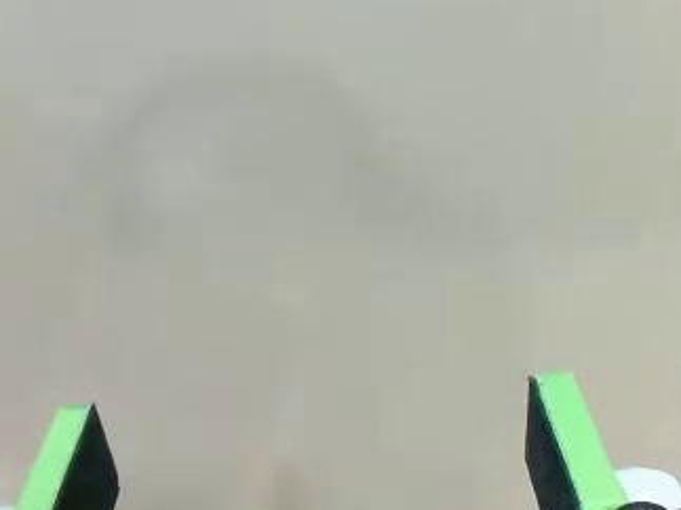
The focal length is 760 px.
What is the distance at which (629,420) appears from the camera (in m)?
0.46

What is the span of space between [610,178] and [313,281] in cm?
22.2

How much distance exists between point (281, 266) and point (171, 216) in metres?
0.07

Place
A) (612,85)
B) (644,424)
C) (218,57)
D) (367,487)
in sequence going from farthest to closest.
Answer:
(612,85)
(218,57)
(644,424)
(367,487)

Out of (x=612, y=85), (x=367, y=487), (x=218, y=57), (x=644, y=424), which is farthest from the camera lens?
(x=612, y=85)

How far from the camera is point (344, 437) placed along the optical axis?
435 millimetres

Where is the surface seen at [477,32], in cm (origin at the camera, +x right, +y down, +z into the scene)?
(10.1, -16.0, 53.5)

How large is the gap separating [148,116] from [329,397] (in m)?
0.21

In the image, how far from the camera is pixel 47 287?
43.8 cm

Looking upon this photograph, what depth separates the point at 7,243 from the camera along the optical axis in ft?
1.45

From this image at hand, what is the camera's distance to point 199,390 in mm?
432

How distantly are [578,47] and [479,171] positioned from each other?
0.14 m

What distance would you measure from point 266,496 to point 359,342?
106mm

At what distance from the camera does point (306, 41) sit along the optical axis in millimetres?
514

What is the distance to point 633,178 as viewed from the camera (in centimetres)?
51.4

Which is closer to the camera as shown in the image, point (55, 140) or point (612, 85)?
point (55, 140)

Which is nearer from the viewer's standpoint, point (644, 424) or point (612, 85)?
point (644, 424)

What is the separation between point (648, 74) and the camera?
547 millimetres

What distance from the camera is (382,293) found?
464mm

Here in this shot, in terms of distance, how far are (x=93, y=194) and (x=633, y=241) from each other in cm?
35.7

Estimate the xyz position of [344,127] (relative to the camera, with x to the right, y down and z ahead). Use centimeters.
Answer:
(0.3, -8.3, 49.7)

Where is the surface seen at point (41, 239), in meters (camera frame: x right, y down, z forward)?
(-0.184, -0.008, 0.447)

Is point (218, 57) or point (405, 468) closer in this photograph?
point (405, 468)
